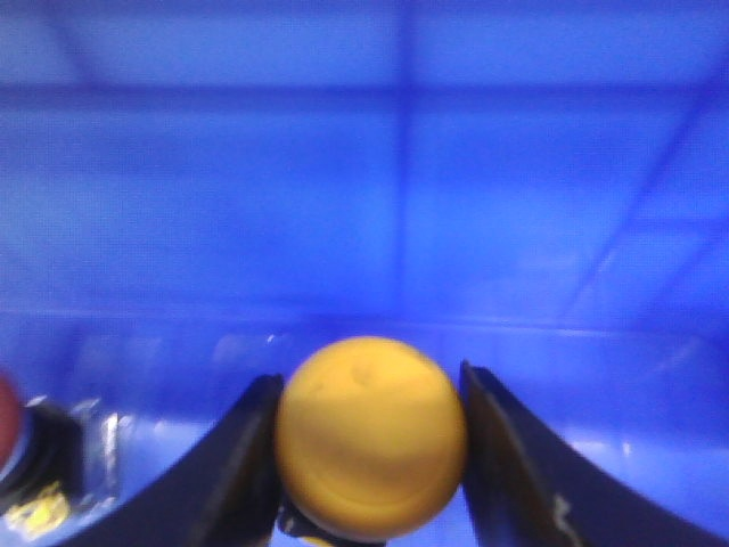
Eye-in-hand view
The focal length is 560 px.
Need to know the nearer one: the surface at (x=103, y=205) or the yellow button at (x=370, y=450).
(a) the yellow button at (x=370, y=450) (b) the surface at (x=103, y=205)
a
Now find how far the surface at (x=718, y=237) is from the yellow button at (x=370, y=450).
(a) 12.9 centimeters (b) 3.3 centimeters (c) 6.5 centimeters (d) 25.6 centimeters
a
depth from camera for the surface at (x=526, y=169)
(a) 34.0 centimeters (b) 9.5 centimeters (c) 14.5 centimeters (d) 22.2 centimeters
c
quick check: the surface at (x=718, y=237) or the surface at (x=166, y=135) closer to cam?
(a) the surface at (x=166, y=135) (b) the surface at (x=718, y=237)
a
